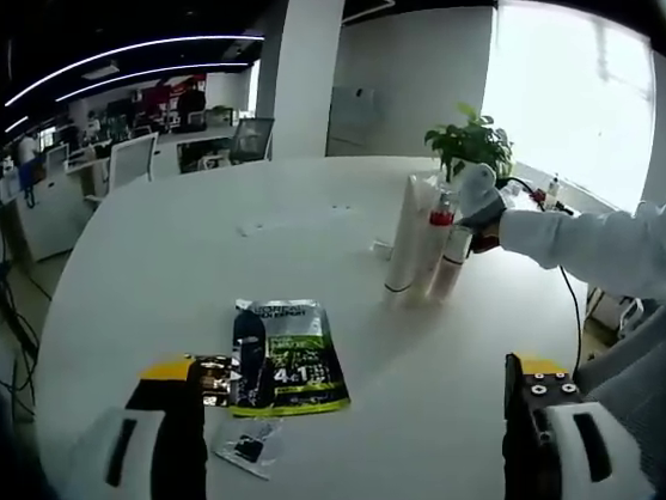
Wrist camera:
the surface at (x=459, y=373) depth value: 0.238 metres
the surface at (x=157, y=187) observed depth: 0.703 metres
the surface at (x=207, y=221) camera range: 0.511 metres
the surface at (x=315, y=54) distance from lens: 2.212 metres
